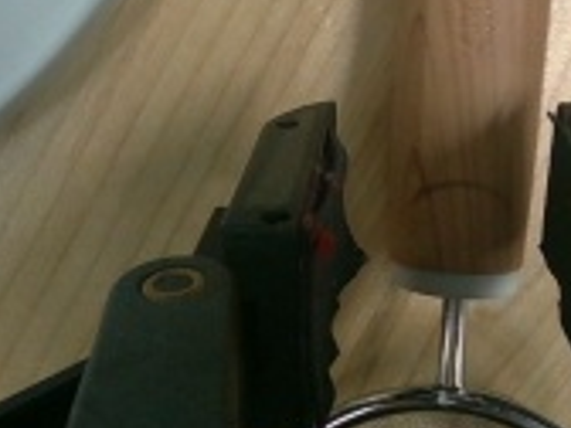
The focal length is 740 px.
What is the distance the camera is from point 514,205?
0.099m

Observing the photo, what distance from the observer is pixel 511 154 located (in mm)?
103

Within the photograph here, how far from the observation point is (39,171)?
129mm

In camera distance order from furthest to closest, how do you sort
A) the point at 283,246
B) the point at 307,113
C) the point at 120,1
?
the point at 120,1
the point at 307,113
the point at 283,246

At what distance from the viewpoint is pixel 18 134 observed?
0.127 metres

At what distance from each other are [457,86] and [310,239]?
42 mm

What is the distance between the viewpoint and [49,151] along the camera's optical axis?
0.128 meters

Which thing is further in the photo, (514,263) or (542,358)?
(542,358)

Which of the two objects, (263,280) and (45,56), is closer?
(263,280)

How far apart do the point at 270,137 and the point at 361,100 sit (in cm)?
3.7

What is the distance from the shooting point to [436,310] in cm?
13.7

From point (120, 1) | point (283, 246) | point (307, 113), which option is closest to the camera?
point (283, 246)

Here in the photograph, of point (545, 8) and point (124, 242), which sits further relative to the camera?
point (124, 242)

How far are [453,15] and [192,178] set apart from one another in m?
0.053

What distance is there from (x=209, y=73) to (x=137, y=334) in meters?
0.066

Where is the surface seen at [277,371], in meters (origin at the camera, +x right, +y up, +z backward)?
(-0.001, -0.016, -0.079)

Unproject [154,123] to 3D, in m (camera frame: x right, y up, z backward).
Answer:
(-0.022, 0.015, -0.127)

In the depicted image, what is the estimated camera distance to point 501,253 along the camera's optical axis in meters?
0.100

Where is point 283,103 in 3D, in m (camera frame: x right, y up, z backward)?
(0.000, 0.019, -0.126)

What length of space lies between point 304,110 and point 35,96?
0.049 m

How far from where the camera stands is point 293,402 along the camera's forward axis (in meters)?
0.079

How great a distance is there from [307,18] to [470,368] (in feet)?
0.237

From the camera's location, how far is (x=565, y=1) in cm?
12.0
